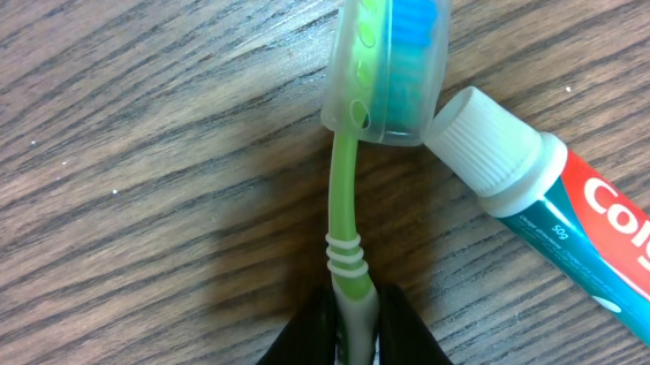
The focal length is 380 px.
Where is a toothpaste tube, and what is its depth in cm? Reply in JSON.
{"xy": [543, 191], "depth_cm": 7.3}
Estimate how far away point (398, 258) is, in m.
0.095
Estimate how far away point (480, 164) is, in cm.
7.7
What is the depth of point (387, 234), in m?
0.094
